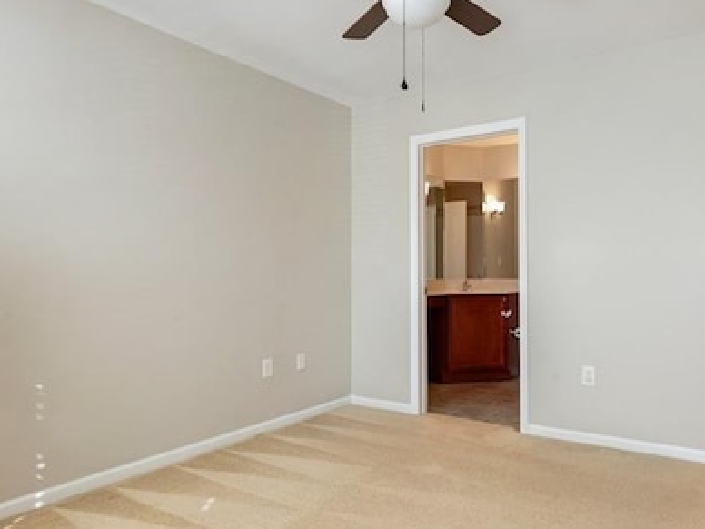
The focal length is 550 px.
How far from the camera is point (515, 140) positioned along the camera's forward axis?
6083 mm

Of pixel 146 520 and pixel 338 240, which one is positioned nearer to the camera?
pixel 146 520

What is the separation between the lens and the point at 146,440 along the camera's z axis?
3.10 metres

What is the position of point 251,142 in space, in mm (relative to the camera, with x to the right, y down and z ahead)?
(-643, -796, 3692)

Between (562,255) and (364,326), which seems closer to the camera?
(562,255)

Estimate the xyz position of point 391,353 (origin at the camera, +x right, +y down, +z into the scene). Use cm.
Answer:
(32, 70, 426)

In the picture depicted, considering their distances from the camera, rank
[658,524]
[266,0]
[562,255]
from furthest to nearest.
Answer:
[562,255]
[266,0]
[658,524]

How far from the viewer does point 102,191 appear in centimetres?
294

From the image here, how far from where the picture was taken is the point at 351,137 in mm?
4493

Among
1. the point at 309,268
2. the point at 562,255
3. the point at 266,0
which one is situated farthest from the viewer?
the point at 309,268

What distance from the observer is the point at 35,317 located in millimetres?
2681

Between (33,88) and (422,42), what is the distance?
2017 millimetres

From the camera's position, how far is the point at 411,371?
13.6 feet

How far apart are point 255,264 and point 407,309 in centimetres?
121

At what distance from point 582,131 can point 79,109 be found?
9.26 ft

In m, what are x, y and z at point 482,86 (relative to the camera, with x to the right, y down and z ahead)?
(0.92, -1.26, 3.79)

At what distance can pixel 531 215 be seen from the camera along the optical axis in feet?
11.6

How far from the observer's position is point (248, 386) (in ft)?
11.9

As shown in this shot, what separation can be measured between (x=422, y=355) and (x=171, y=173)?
7.11ft

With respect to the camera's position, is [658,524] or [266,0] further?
[266,0]

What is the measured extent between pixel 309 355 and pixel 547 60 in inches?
103

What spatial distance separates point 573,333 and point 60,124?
3.06m

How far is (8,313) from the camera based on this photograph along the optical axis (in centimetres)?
260
